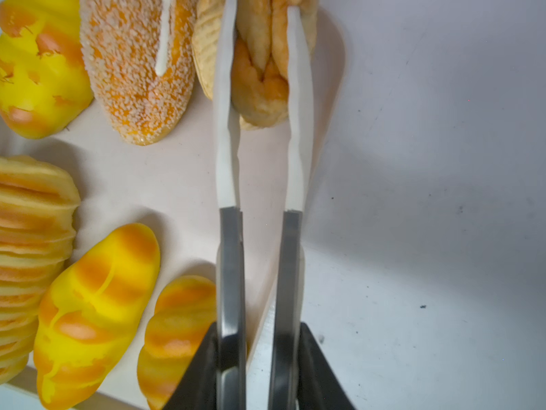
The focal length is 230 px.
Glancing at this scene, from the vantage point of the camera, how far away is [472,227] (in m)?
0.182

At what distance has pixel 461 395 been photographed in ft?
0.621

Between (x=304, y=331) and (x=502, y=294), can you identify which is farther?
(x=502, y=294)

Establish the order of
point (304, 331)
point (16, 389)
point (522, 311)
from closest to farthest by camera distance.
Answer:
point (304, 331) < point (16, 389) < point (522, 311)

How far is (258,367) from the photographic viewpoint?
0.178 m

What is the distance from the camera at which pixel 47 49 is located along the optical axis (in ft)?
0.403

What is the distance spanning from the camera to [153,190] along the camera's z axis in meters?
0.163

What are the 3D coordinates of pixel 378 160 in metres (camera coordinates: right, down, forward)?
(0.076, -0.030, 0.175)

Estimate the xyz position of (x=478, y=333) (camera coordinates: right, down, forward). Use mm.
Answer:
(154, 91, 187)

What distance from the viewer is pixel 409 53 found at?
0.172 meters

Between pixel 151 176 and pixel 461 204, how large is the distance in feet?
0.751

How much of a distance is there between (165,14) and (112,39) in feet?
0.098

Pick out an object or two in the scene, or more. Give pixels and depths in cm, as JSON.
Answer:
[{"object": "twisted roll", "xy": [260, 71], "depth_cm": 9.0}]

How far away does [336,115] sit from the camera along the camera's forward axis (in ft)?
0.561

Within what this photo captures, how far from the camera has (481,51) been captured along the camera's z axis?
6.89 inches

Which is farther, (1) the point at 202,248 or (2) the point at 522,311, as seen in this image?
(2) the point at 522,311

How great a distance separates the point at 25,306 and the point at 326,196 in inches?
8.44
